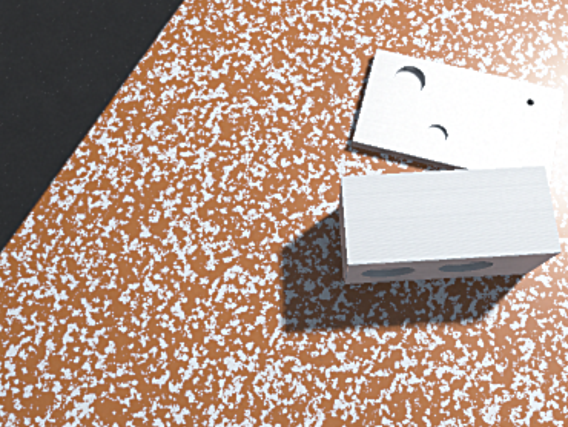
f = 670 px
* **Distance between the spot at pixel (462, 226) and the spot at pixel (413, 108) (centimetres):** 11.3
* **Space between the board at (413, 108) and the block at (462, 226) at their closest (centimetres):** 0.8
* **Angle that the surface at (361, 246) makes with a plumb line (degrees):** 90
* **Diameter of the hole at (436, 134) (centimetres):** 1.6
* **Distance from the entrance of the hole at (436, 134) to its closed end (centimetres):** 0.4
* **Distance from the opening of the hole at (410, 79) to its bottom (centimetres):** 0.6
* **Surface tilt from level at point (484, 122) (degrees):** 0
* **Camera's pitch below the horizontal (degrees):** 74
